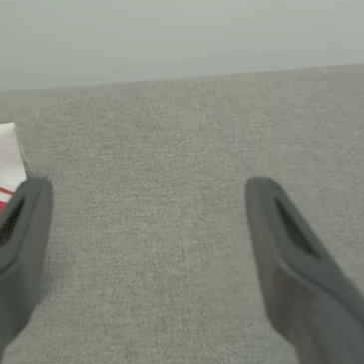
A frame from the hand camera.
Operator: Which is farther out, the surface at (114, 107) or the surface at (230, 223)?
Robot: The surface at (114, 107), it's more distant.
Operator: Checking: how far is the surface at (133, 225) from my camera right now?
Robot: I'd estimate 28.7 cm.
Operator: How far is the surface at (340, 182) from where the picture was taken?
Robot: It's roughly 32.0 cm from the lens.
